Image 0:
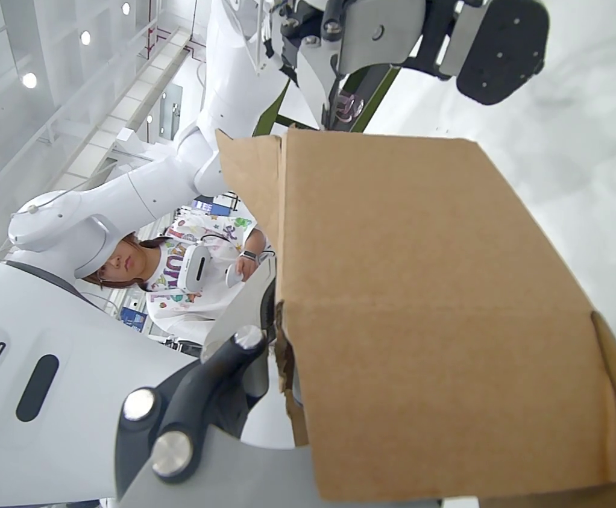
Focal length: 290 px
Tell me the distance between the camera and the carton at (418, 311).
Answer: roughly 0.07 meters
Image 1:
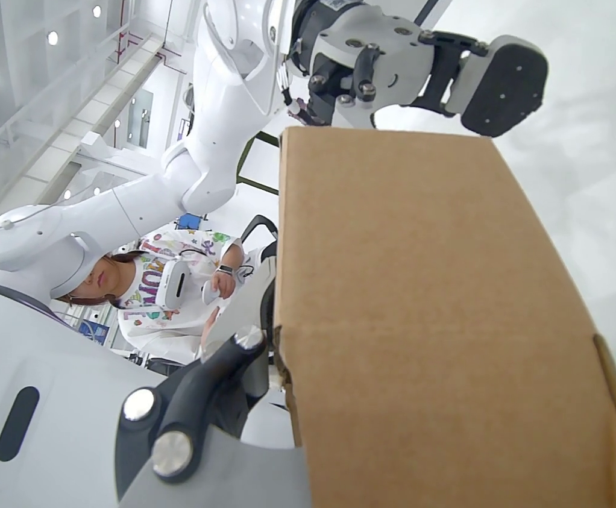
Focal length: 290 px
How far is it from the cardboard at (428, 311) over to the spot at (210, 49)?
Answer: roughly 0.34 meters
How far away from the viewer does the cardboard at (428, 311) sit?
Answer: roughly 0.07 meters
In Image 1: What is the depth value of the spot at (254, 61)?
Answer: roughly 0.27 meters
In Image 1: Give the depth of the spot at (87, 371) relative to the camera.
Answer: roughly 0.33 meters
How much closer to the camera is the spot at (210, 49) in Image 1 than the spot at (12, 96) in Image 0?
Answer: 3.17 meters
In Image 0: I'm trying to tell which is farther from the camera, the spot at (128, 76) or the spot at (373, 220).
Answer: the spot at (128, 76)
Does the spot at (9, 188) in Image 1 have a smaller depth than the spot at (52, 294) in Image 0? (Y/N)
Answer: N
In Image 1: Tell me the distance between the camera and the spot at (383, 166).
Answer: roughly 0.10 meters
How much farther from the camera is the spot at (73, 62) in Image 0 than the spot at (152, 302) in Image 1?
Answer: 3.30 meters
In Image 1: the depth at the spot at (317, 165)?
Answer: roughly 0.10 meters
